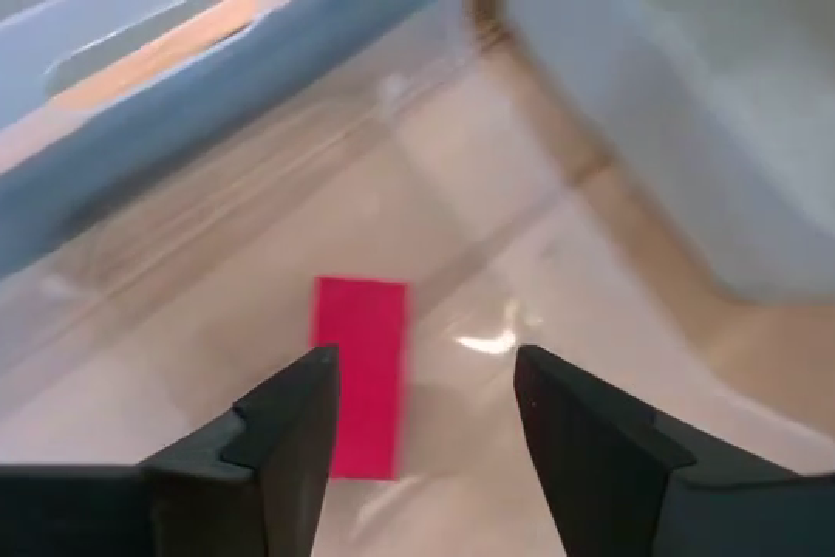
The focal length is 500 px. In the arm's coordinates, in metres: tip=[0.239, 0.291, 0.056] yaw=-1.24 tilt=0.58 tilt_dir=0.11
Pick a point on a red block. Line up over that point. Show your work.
Red block: pixel (361, 393)
Spot straight below the gripper: (402, 377)
Offset right in the image ≈ -0.012 m
Offset up in the image ≈ -0.005 m
Image right, in the arm's axes = (cos(yaw), sin(yaw)) = (cos(-1.24), sin(-1.24)) = (0.325, -0.946)
Image up, in the arm's axes = (-sin(yaw), cos(yaw)) = (0.946, 0.325)
Move = offset right × image right + offset up × image up = -0.012 × (0.325, -0.946) + (-0.005) × (0.946, 0.325) = (-0.009, 0.010) m
Target = tip + move = (0.239, 0.291) + (-0.009, 0.010) = (0.230, 0.301) m
Length of the move = √((-0.009)² + 0.010²) = 0.013 m
Already lined up (within 0.02 m)? 0.013 < 0.02, so yes
